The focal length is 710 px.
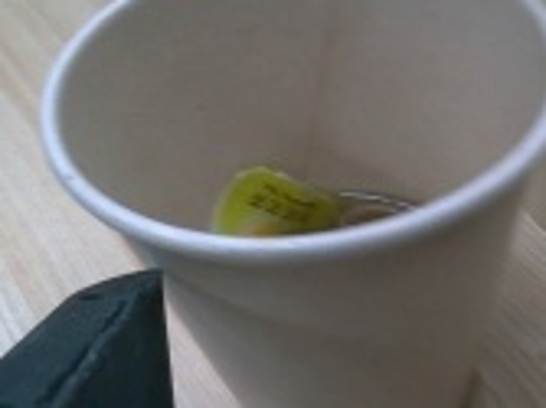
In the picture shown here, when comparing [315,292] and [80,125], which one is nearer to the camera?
[315,292]

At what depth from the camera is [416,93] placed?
0.443ft

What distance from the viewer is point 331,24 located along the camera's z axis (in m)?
0.13

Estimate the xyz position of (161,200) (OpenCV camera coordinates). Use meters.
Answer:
(-0.019, 0.000, 0.130)

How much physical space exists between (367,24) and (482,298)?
0.180ft

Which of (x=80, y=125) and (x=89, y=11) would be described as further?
(x=89, y=11)

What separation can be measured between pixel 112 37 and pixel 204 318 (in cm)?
5.2

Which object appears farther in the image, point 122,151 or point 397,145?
point 397,145

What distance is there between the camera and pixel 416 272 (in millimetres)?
89

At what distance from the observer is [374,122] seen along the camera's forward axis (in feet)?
0.47

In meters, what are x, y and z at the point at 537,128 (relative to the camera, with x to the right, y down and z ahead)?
(0.033, -0.010, 0.086)

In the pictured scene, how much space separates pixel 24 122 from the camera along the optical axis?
0.25 meters

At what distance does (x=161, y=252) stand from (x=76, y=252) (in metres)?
0.12

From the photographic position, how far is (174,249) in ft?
0.29

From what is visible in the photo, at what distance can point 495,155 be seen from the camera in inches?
4.91

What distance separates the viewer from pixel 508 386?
0.487 ft

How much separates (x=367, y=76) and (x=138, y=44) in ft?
0.14

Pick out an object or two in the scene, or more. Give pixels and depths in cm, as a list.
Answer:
- cup [318,207]: 14.8 cm
- yellow tag [269,207]: 14.5 cm
